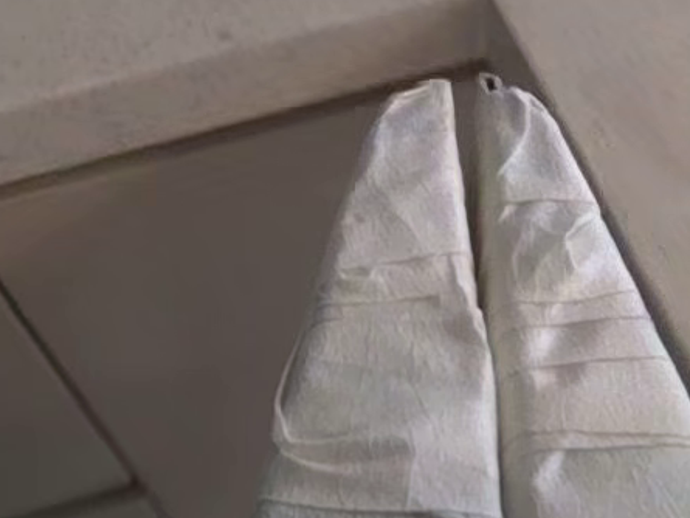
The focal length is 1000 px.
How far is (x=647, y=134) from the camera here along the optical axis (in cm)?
31.8

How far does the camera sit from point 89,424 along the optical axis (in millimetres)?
537

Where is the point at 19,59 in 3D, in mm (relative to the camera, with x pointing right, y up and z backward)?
(-118, 73, -357)

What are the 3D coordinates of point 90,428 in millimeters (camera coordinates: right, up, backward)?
(-136, -89, -541)

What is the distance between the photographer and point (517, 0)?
1.158 ft

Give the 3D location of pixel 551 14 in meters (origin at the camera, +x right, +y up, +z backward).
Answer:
(0.073, 0.087, -0.348)

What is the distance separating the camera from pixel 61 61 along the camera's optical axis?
1.161ft

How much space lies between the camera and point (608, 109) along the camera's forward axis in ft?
1.064

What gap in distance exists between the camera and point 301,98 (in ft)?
1.216

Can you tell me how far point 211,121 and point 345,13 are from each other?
0.064m

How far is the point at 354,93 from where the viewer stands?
37.7cm

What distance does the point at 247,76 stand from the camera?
14.09 inches

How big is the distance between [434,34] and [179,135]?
103 mm

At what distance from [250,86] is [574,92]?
4.58 inches

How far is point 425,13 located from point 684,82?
0.313ft

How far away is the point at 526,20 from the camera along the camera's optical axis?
0.347 meters

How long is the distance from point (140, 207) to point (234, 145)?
4.7 cm
